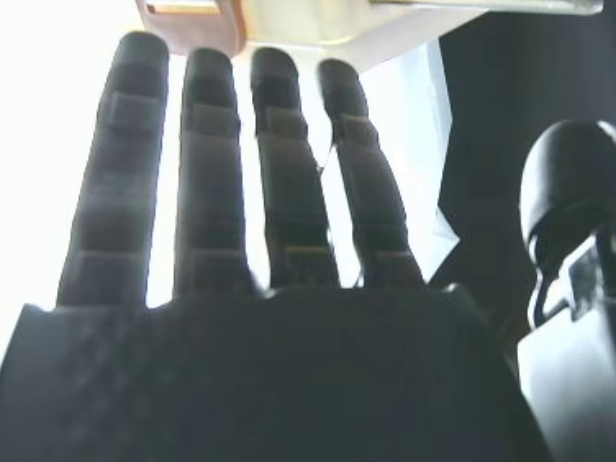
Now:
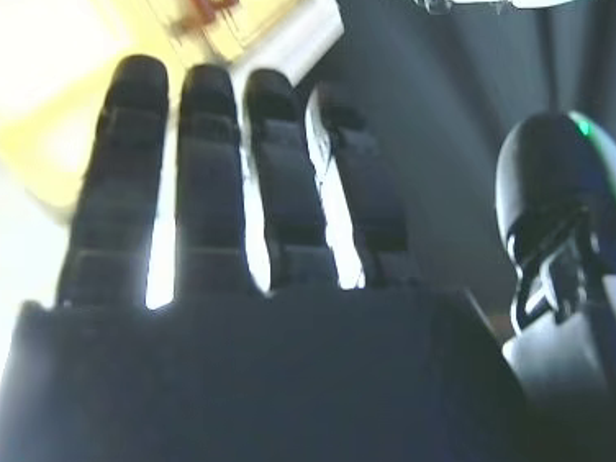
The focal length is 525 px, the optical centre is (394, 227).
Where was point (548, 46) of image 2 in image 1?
out of view
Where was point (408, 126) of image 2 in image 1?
[573, 117]
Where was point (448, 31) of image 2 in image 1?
out of view
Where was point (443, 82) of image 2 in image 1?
out of view
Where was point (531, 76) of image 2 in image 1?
out of view
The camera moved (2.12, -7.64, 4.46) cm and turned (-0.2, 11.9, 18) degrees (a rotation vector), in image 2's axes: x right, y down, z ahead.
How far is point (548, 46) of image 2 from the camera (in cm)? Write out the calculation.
Match in image 1: out of view, so can't triangulate
Estimated depth: about 75.3 cm
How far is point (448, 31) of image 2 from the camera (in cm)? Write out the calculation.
Match in image 1: out of view, so can't triangulate
Estimated depth: about 76.1 cm
